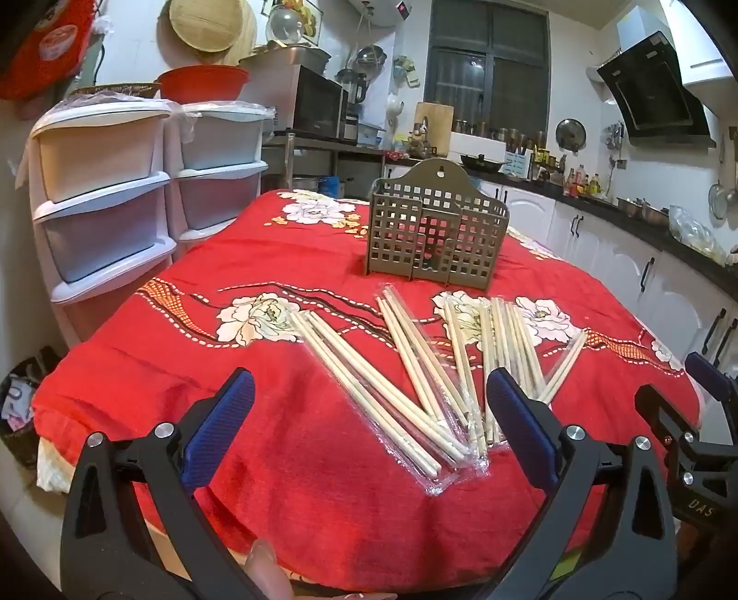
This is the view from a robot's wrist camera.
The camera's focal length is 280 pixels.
### How far is the microwave at pixel (318, 104) from me, looking through this camera in mm? A rough figure will do.
Estimated at 934 mm.

### How far is the grey perforated utensil holder at pixel (436, 226) from me, looking through this camera in mm? A rough figure will do.
Estimated at 343 mm.

### How far is pixel (412, 309) from me, looking through this camera in mm? A rough figure will do.
Estimated at 298 mm.

### How far is the red flowered tablecloth at pixel (277, 462) from me, looking through this camera in mm? A rough figure will do.
Estimated at 131 mm.

### How far is pixel (586, 134) from me, looking through this camera in mm? A rough figure will do.
Estimated at 1601 mm.

### How far is pixel (173, 140) from me, looking through this camera in mm? A rough figure will do.
Estimated at 488 mm.

### Estimate how far from the lens pixel (538, 409) is. (in mm) A rough figure will do.
Depth: 76 mm.

